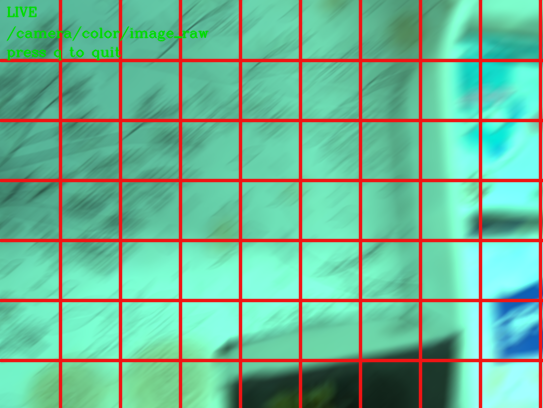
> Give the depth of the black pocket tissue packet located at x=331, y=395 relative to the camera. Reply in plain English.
6.7 cm, roughly.
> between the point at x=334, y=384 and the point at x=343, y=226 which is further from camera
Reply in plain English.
That would be the point at x=343, y=226.
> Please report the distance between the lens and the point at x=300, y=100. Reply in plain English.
Roughly 20.8 cm.
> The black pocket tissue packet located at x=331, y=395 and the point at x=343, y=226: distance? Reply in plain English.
Just about 14.4 cm.
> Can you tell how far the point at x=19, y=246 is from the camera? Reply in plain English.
Somewhere near 18.5 cm.
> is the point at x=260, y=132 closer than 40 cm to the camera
yes
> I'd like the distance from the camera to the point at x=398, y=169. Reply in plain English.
Maybe 21.3 cm.
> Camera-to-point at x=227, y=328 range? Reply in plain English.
Its depth is about 19.4 cm.
